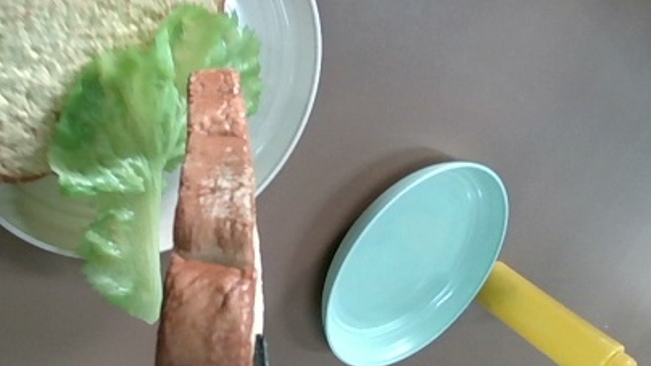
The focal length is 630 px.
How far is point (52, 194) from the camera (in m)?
0.308
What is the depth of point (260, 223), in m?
0.432
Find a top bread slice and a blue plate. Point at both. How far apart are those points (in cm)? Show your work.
Top bread slice: pixel (18, 18), depth: about 24.7 cm
Blue plate: pixel (414, 257), depth: about 54.3 cm
Offset in the image plane: about 27.6 cm
Depth offset = 54.3 - 24.7 = 29.6 cm
Straight-line distance = sqrt(offset in the image plane^2 + depth offset^2) = sqrt(27.6^2 + 29.6^2) = 40.5 cm
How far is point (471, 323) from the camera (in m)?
0.664
